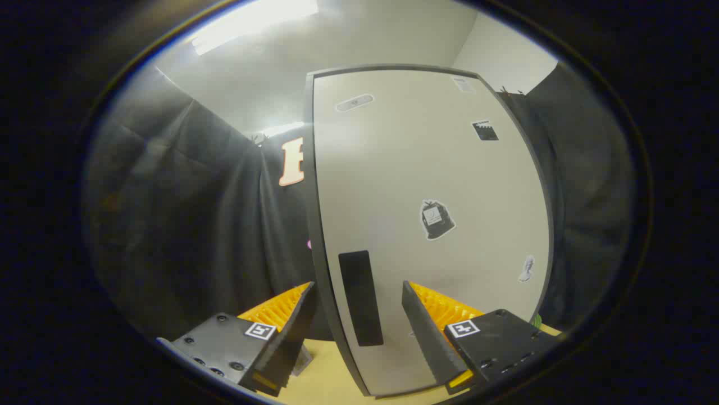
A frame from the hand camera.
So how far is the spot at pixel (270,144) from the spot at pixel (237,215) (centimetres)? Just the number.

51.4

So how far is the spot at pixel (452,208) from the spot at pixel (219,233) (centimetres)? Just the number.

78.2

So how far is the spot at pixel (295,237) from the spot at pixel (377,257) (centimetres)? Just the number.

67.7

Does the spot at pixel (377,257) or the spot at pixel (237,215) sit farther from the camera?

spot at pixel (237,215)

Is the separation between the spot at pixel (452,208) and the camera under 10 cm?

No

